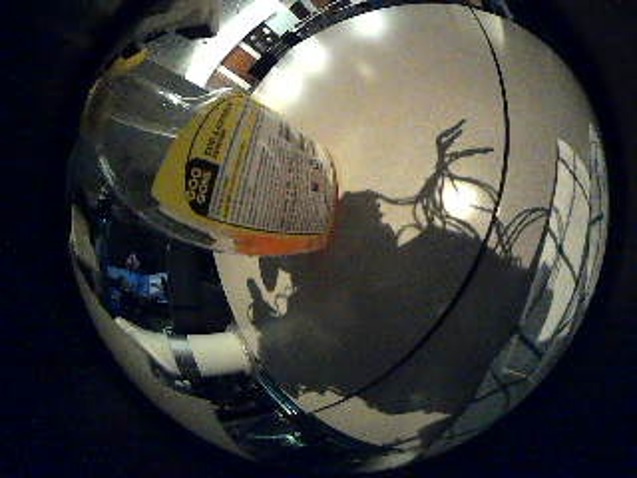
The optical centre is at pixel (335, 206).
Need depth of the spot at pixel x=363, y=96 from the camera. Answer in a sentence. Seen from the camera, the spot at pixel x=363, y=96 lies at a depth of 13.1 centimeters.
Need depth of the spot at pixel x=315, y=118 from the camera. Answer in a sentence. Seen from the camera, the spot at pixel x=315, y=118 lies at a depth of 16.3 centimeters.
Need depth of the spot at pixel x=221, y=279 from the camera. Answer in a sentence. Seen from the camera, the spot at pixel x=221, y=279 lies at a depth of 19.4 centimeters.
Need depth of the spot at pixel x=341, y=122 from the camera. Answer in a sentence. Seen from the camera, the spot at pixel x=341, y=122 lies at a depth of 13.5 centimeters.
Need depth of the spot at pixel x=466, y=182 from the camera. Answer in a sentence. Seen from the camera, the spot at pixel x=466, y=182 lies at a depth of 6.7 centimeters.
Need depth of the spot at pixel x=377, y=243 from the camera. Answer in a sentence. Seen from the camera, the spot at pixel x=377, y=243 lies at a depth of 8.6 centimeters.
